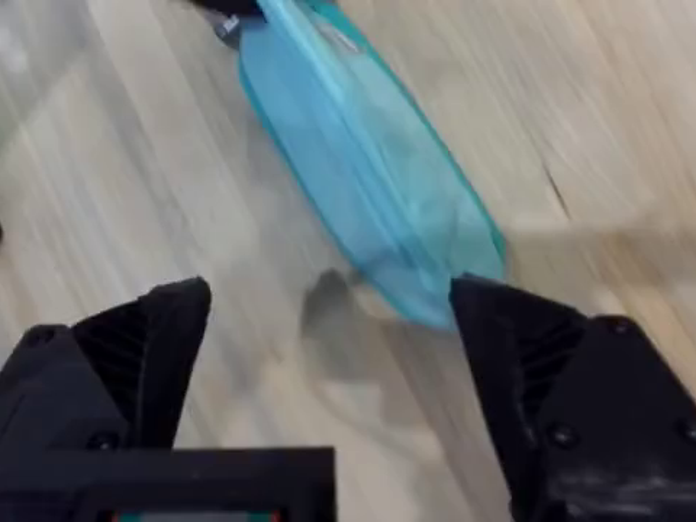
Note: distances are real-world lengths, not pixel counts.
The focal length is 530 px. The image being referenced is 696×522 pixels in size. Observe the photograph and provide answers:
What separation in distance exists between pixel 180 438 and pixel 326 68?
28.7cm

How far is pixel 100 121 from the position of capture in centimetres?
38.6

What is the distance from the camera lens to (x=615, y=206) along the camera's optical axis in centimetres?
31.7

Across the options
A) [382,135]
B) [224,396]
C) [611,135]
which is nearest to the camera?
[382,135]

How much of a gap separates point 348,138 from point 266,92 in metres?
0.08

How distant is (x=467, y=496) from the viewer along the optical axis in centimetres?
35.0

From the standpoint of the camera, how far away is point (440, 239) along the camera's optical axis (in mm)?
265

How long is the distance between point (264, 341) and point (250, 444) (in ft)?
0.25

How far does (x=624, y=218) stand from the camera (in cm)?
31.6

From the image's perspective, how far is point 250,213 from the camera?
1.200 feet

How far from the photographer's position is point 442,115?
13.12 inches

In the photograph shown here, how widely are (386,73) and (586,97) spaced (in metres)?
0.12

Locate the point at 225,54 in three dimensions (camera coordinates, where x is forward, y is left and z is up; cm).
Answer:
(36.1, 8.5, 14.3)

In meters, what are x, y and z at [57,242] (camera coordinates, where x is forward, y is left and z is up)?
(0.401, 0.225, 0.014)

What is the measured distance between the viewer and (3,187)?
1.339ft

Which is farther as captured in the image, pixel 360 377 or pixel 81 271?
pixel 81 271

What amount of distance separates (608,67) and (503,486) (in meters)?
0.26

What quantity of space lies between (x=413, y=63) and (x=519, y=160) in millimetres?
90

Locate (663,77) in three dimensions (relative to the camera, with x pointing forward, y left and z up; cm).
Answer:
(30.6, -17.8, 10.4)

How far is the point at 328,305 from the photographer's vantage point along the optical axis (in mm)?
359

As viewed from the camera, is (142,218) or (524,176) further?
(142,218)

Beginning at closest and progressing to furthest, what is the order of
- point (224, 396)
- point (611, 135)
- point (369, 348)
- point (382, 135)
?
point (382, 135) → point (611, 135) → point (369, 348) → point (224, 396)

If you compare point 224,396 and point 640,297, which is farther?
point 224,396
